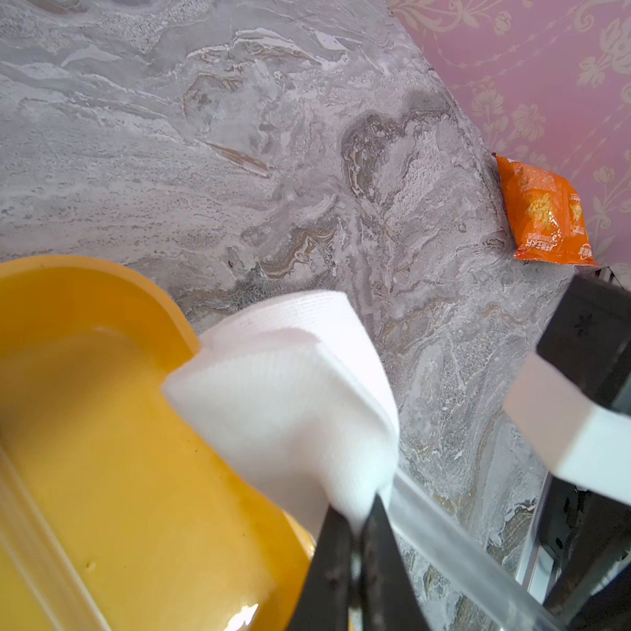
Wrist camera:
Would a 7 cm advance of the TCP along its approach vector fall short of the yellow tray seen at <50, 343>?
Yes
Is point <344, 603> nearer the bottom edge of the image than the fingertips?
Yes
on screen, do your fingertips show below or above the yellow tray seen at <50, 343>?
Below
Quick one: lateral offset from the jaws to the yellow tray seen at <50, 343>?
6.4 in to the left
